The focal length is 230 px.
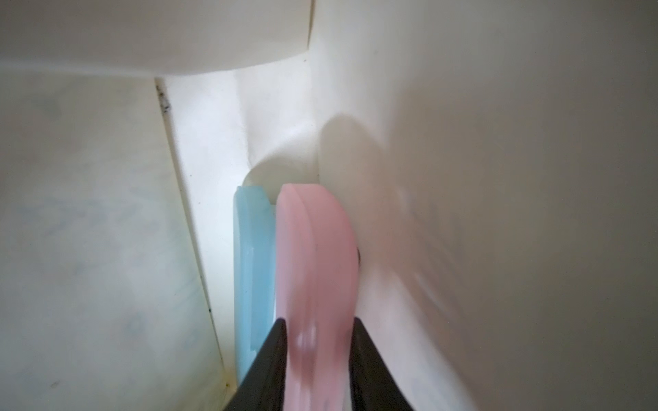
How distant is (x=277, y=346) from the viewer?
0.078 meters

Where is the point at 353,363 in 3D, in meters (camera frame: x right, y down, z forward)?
(0.012, 0.054, 0.082)

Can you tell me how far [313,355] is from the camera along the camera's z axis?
0.290ft

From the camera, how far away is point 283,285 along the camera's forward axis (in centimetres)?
11.8

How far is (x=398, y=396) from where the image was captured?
0.194 feet

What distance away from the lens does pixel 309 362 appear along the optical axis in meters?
0.089

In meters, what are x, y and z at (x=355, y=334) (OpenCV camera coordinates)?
(0.013, 0.044, 0.083)

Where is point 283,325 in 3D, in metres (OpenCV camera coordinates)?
(-0.014, 0.044, 0.088)

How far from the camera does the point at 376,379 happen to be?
0.064 m

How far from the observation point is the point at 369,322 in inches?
5.04

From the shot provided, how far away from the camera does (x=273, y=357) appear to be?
0.237ft

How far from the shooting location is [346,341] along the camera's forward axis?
0.093m
